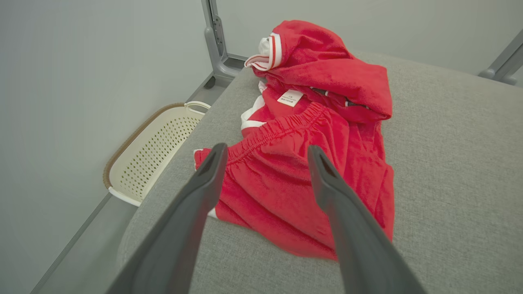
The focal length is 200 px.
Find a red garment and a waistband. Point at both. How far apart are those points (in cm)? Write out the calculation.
Red garment: at (267, 203), depth ≈ 16.3 cm
Waistband: at (286, 125), depth ≈ 17.6 cm
Gap across the image ≈ 6.7 cm
Depth gap = 17.6 - 16.3 = 1.3 cm
Straight-line distance = √(gap across the image² + depth gap²) = √(6.7² + 1.3²) = 6.8 cm
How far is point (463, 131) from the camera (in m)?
0.246
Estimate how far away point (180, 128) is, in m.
0.631
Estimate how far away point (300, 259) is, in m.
0.176
